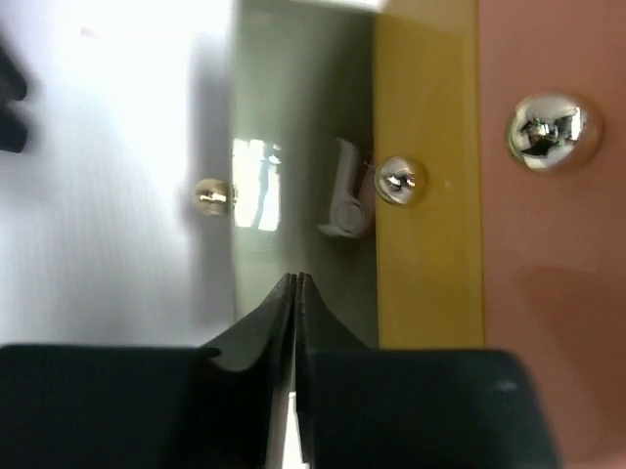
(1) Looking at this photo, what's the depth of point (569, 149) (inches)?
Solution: Around 3.7 in.
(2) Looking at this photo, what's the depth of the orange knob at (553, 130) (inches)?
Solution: Around 3.7 in.
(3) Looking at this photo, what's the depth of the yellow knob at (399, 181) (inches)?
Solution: Around 6.3 in.
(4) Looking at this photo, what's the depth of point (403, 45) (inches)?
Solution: Around 6.9 in.
